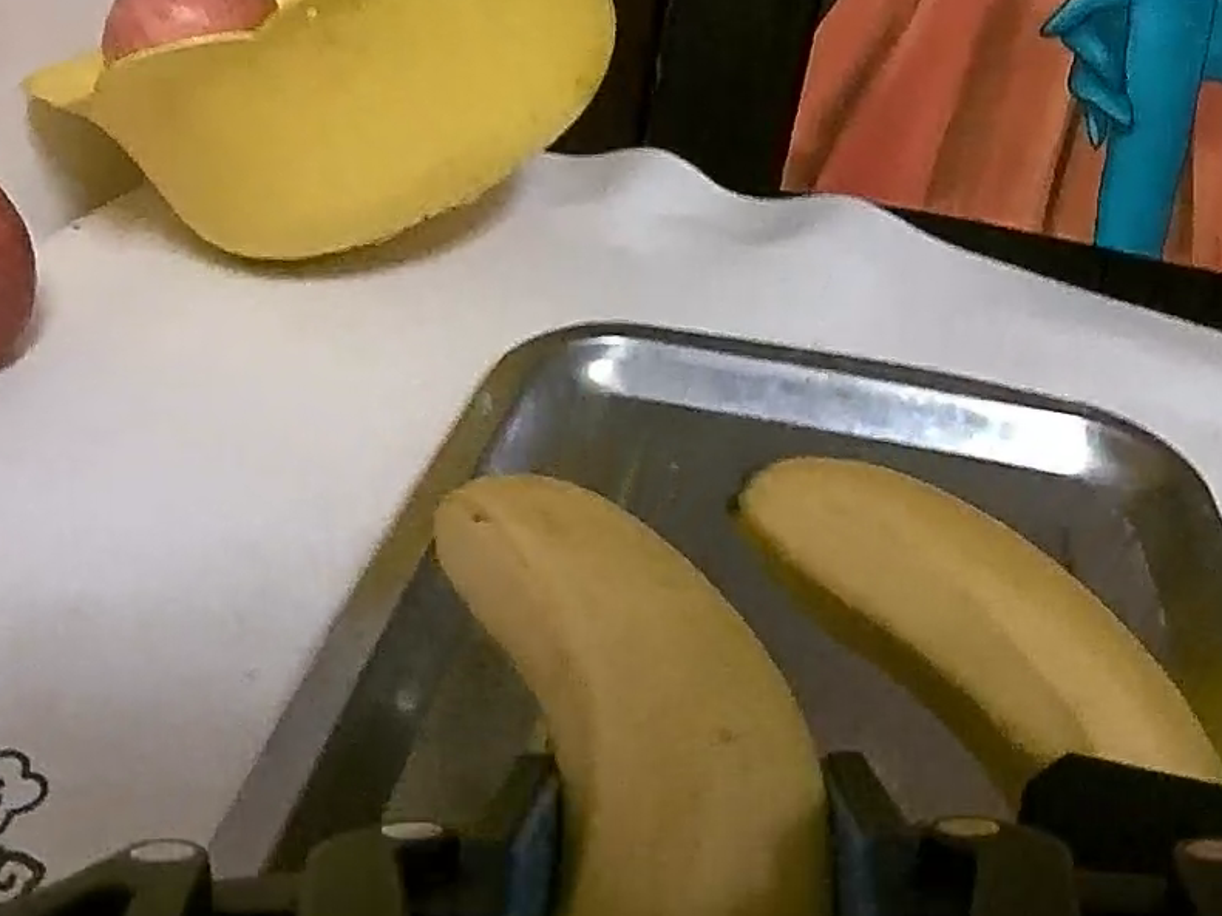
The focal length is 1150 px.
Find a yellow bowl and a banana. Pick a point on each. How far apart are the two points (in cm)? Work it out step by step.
Yellow bowl: at (442, 33), depth ≈ 29.7 cm
Banana: at (913, 576), depth ≈ 17.7 cm
Difference in the image plane ≈ 17.6 cm
Depth difference = 29.7 - 17.7 = 12.0 cm
Straight-line distance = √(difference in the image plane² + depth difference²) = √(17.6² + 12.0²) = 21.3 cm
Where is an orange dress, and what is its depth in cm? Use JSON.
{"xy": [930, 102], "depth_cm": 74.7}
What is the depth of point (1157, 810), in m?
0.127
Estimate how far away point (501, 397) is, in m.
0.302
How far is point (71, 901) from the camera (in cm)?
8.3
